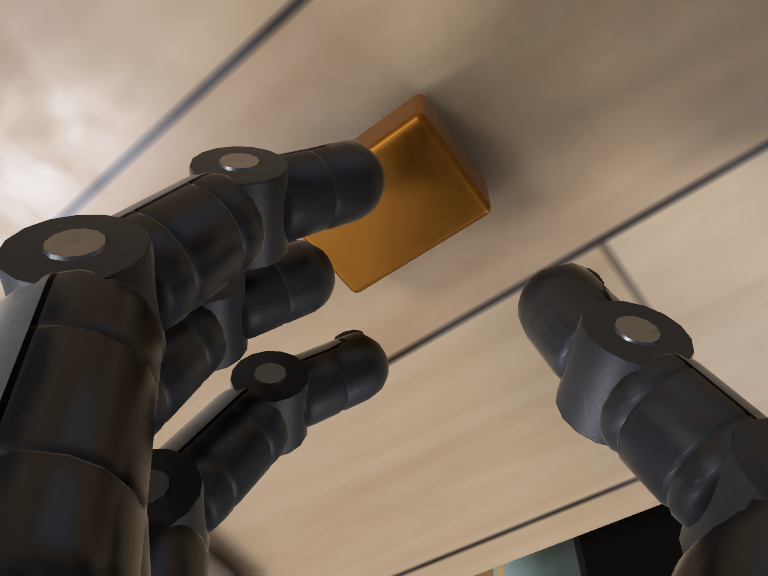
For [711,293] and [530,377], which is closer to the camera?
[711,293]

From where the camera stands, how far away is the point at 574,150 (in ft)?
0.541

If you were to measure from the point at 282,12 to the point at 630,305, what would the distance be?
0.104 metres

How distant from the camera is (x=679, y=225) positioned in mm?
175

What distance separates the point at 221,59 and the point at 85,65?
3.5 centimetres

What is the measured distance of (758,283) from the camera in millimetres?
185

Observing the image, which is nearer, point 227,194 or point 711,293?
point 227,194

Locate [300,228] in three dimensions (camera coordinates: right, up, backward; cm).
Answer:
(-1.5, 1.0, -10.9)

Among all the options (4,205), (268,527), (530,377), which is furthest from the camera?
(268,527)

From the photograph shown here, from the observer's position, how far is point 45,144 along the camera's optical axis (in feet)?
0.564

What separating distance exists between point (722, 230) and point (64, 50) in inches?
7.16

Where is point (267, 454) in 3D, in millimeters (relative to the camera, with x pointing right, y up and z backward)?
(-22, -32, -120)

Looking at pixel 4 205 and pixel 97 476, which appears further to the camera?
pixel 4 205

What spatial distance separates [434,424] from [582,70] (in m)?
0.128

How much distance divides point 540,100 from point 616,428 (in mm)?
89

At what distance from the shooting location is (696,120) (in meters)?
0.159

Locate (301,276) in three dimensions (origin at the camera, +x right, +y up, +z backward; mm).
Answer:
(-16, 2, -124)

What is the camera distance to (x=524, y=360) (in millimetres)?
205

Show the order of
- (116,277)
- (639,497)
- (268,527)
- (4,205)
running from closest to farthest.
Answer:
1. (116,277)
2. (4,205)
3. (639,497)
4. (268,527)

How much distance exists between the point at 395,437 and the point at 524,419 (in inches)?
1.84

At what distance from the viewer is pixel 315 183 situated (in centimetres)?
10.8

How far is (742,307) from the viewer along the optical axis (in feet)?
0.622

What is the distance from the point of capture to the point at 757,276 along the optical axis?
183 millimetres
